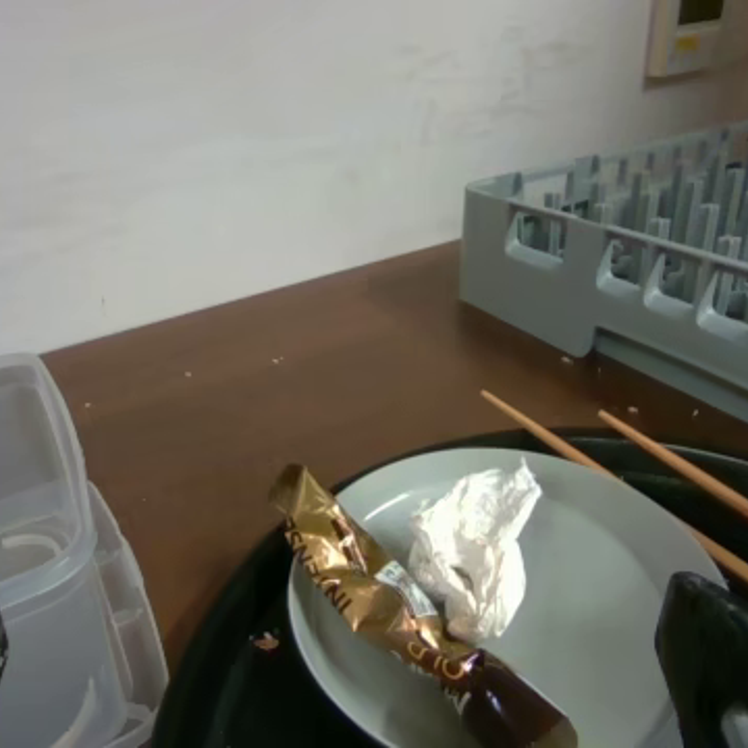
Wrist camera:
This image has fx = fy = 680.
**Question:** The plate at (605, 543) sits toward which compass direction, west or east, if this photo was taken with the camera level and looking south?
**Answer:** west

**Question:** If the gold foil wrapper is the target, is a rightward correction in the camera view the wrong move?
**Answer:** no

